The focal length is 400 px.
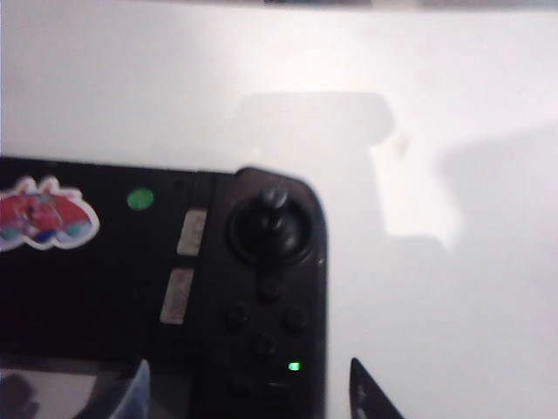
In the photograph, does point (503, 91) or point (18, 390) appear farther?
point (503, 91)

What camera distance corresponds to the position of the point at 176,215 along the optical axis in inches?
5.95

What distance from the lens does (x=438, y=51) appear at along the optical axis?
0.794 feet

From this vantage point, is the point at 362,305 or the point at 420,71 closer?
the point at 362,305

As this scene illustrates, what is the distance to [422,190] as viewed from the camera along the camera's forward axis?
0.192 m

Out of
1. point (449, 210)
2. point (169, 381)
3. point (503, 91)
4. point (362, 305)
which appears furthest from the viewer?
point (503, 91)

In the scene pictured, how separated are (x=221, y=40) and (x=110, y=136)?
91mm

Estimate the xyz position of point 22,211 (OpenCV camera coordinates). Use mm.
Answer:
(-98, 1, 149)

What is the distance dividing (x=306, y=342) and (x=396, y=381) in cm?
5.3

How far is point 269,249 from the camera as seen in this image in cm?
13.3

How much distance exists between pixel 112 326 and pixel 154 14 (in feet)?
0.666

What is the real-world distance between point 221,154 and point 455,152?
11.9 cm

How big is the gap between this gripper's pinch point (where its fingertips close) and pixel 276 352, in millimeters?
24

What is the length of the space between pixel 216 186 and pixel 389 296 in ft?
0.277

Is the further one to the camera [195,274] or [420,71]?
[420,71]

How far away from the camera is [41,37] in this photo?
9.38 inches

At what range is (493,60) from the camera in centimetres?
24.0

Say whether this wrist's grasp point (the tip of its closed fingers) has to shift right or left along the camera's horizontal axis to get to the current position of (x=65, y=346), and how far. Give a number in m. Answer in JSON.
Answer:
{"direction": "left", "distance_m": 0.061}

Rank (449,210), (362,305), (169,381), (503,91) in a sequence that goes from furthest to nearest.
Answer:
(503,91)
(449,210)
(362,305)
(169,381)

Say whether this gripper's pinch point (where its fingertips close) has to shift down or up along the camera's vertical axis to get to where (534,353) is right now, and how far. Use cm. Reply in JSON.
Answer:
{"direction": "down", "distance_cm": 2.0}

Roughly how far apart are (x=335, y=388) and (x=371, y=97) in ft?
0.496

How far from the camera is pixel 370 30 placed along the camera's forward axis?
0.823 ft

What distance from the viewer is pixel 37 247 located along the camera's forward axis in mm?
142

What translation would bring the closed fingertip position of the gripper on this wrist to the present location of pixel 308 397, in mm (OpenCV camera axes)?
(16, 17, 18)

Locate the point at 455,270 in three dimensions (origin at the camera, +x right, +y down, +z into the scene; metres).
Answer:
(0.074, 0.027, 0.173)

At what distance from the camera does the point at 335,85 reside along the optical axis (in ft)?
0.738

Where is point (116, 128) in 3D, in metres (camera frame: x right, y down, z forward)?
(-0.086, -0.041, 0.205)
